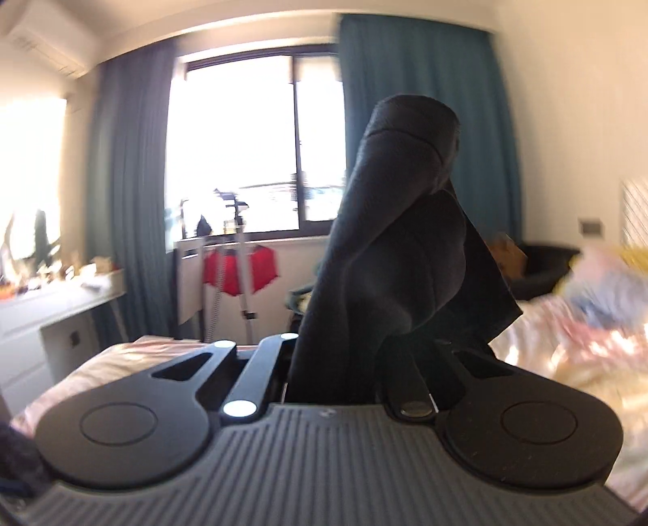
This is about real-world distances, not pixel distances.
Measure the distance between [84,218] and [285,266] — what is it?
5.041 ft

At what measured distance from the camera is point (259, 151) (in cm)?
194.5

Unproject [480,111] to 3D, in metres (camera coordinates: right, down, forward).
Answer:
(1.036, -0.959, 1.730)

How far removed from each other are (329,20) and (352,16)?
17.7cm

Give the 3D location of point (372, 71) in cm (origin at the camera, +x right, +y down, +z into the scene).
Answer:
(27.1, -115.1, 167.5)

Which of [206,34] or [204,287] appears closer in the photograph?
[204,287]

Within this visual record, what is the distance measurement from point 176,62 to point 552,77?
249.5 centimetres

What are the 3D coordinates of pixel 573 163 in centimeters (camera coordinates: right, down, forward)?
(137.5, -49.6, 123.8)

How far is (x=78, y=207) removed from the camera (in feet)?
5.119

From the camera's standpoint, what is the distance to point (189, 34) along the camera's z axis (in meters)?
1.673

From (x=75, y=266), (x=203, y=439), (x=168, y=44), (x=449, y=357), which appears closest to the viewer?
(x=203, y=439)

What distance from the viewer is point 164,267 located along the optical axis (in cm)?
170.1

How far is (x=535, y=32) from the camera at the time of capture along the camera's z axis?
1.190 meters

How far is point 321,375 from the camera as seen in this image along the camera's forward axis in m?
0.077

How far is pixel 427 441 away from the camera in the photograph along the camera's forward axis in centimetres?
4.6

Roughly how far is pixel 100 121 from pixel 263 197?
1.448m

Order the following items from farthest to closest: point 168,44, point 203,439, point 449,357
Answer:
point 168,44 > point 449,357 > point 203,439

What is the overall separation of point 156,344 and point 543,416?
32.23 inches

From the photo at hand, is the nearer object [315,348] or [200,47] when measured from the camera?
[315,348]

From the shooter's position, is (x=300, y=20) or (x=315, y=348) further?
(x=300, y=20)

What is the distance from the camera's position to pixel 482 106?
5.661 ft

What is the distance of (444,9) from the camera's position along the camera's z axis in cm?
150.8

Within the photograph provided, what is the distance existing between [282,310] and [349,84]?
1.449 metres
